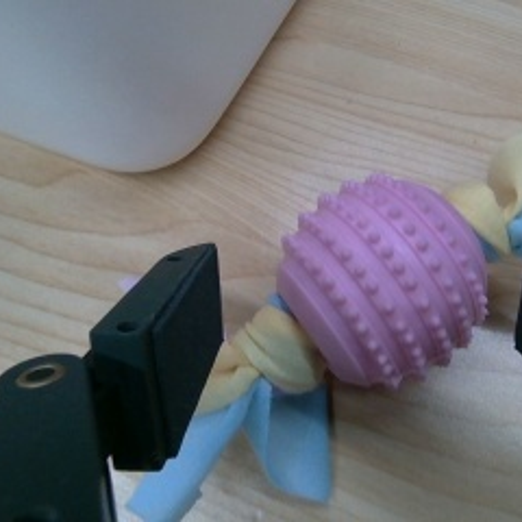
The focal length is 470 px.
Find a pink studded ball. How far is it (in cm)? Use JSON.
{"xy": [381, 270], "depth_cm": 11.0}
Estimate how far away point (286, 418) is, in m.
0.139
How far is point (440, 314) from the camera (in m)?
0.115
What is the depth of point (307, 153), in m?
0.184
